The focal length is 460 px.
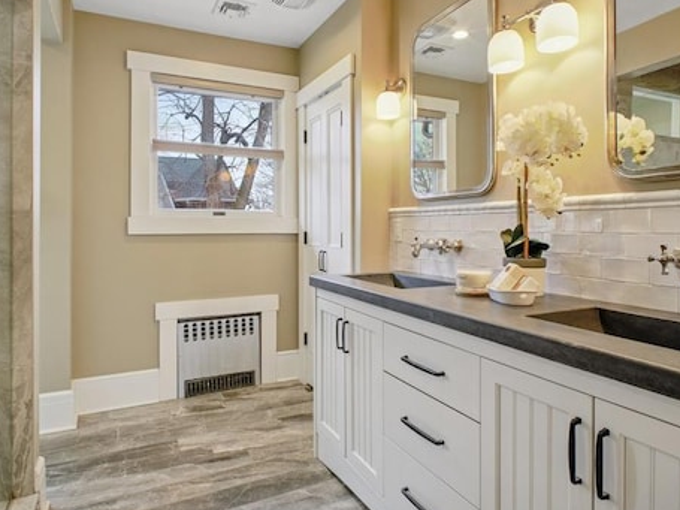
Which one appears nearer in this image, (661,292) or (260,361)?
(661,292)

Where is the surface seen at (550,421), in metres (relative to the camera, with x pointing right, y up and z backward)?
(0.49, -0.39, -1.09)

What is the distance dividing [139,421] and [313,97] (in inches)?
97.3

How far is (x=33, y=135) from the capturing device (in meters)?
1.91

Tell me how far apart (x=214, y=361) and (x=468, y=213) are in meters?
2.21

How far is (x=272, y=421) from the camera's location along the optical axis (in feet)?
9.50

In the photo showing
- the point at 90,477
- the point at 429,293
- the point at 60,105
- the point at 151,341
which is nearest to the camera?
the point at 429,293

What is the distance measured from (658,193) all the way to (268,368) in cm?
289

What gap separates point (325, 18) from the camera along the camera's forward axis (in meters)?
3.16

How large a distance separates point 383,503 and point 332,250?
1.69 meters

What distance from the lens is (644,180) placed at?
1.50 meters

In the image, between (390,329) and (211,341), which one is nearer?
(390,329)

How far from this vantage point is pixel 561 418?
1.06 m

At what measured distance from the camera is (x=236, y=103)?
3585mm

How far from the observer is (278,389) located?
3477 millimetres

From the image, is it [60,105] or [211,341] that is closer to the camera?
[60,105]

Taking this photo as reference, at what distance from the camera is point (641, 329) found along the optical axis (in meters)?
1.39

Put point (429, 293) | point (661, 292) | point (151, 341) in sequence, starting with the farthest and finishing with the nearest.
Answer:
point (151, 341)
point (429, 293)
point (661, 292)

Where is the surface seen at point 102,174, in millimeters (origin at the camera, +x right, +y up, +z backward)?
(-1606, 545, -3105)

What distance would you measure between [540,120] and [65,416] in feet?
9.89

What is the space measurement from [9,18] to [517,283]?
220 cm

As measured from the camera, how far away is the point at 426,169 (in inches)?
101

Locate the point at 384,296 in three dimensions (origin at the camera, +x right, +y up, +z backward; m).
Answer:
(0.16, -0.15, -1.70)
